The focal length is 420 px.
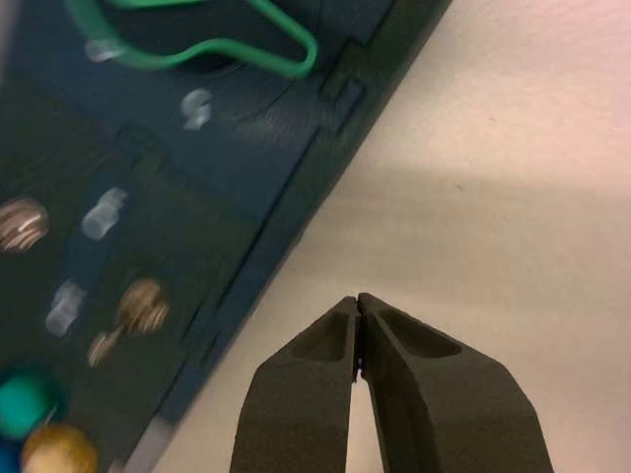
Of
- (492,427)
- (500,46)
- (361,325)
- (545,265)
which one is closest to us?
(492,427)

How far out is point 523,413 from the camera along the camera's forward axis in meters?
0.07

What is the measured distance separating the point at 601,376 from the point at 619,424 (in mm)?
33

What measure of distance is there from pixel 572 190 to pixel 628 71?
0.05 meters

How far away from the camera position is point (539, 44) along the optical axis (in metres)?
0.17

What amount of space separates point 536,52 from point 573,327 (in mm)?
136

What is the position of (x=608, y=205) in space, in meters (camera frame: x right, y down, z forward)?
(0.136, -0.014, 0.189)

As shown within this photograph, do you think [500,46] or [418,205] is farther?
[418,205]

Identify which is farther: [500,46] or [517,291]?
[517,291]

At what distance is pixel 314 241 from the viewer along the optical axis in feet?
0.74

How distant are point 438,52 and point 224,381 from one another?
225mm

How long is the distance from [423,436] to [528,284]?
0.16 m

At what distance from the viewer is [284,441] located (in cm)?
7.0

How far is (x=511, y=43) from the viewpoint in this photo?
178 millimetres

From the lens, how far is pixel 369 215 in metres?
0.21

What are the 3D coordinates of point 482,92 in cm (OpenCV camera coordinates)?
(7.5, -6.5, 18.6)

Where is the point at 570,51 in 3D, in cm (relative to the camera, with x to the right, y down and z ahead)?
(10.9, -7.9, 17.4)

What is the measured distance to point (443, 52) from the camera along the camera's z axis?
18.4 centimetres

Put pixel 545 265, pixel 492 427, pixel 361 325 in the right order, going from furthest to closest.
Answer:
pixel 545 265, pixel 361 325, pixel 492 427

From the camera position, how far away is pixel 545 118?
184 mm

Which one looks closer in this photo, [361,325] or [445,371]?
[445,371]

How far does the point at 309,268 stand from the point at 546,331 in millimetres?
129

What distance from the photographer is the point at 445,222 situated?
0.21 meters
